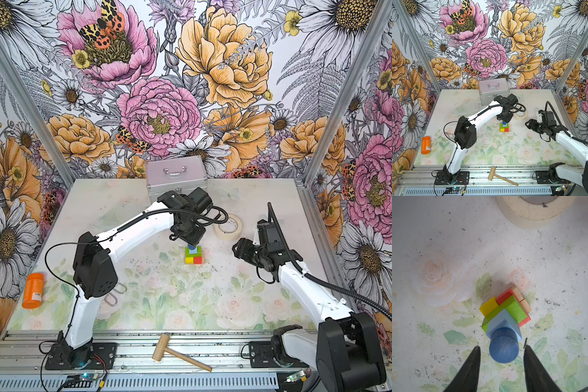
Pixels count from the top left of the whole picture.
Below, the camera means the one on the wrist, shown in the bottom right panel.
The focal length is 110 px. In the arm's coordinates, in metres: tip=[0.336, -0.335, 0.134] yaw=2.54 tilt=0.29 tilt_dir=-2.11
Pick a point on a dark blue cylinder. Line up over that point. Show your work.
Dark blue cylinder: pixel (504, 349)
Going straight down, the gripper lands at: (502, 342)
Offset right in the image ≈ 0.002 m
Offset up in the image ≈ -0.007 m
Image right, in the arm's axes = (cos(yaw), sin(yaw)) = (cos(2.54), sin(2.54)) = (-0.824, 0.566)
Image up, in the arm's axes = (-sin(yaw), cos(yaw)) = (-0.566, -0.824)
Move = offset right · image right + offset up · image up = 0.002 · (-0.824, 0.566) + (-0.007) · (-0.566, -0.824) = (0.002, 0.007) m
Target = tip + move = (0.336, -0.335) + (0.002, 0.007) = (0.338, -0.328) m
Distance to move = √(0.002² + 0.007²) = 0.007 m
Lined up already (within 0.02 m)? 0.007 < 0.02, so yes
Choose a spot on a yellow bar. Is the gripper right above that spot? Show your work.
Yellow bar: pixel (487, 306)
Going straight down, the gripper lands at: (502, 342)
Offset right in the image ≈ -0.024 m
Offset up in the image ≈ 0.012 m
Image right, in the arm's axes = (cos(yaw), sin(yaw)) = (cos(2.54), sin(2.54)) = (-0.824, 0.566)
Image up, in the arm's axes = (-sin(yaw), cos(yaw)) = (-0.566, -0.824)
Move = offset right · image right + offset up · image up = -0.024 · (-0.824, 0.566) + 0.012 · (-0.566, -0.824) = (0.013, -0.023) m
Target = tip + move = (0.336, -0.335) + (0.013, -0.023) = (0.349, -0.358) m
Distance to move = √(0.013² + (-0.023)²) = 0.026 m
Lined up (within 0.02 m)? 0.026 ≥ 0.02, so no
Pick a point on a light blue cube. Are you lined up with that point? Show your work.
Light blue cube: pixel (503, 321)
Going straight down, the gripper lands at: (502, 342)
Offset right in the image ≈ 0.002 m
Offset up in the image ≈ 0.015 m
Image right, in the arm's axes = (cos(yaw), sin(yaw)) = (cos(2.54), sin(2.54)) = (-0.824, 0.566)
Image up, in the arm's axes = (-sin(yaw), cos(yaw)) = (-0.566, -0.824)
Move = offset right · image right + offset up · image up = 0.002 · (-0.824, 0.566) + 0.015 · (-0.566, -0.824) = (-0.010, -0.011) m
Target = tip + move = (0.336, -0.335) + (-0.010, -0.011) = (0.326, -0.346) m
Distance to move = √((-0.010)² + (-0.011)²) = 0.015 m
Lined up (within 0.02 m)? 0.015 < 0.02, so yes
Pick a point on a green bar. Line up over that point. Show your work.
Green bar: pixel (515, 308)
Going straight down, the gripper lands at: (502, 342)
Offset right in the image ≈ 0.018 m
Offset up in the image ≈ 0.018 m
Image right, in the arm's axes = (cos(yaw), sin(yaw)) = (cos(2.54), sin(2.54)) = (-0.824, 0.566)
Image up, in the arm's axes = (-sin(yaw), cos(yaw)) = (-0.566, -0.824)
Move = offset right · image right + offset up · image up = 0.018 · (-0.824, 0.566) + 0.018 · (-0.566, -0.824) = (-0.025, -0.005) m
Target = tip + move = (0.336, -0.335) + (-0.025, -0.005) = (0.311, -0.340) m
Distance to move = √((-0.025)² + (-0.005)²) = 0.025 m
Lined up already (within 0.02 m)? 0.025 ≥ 0.02, so no
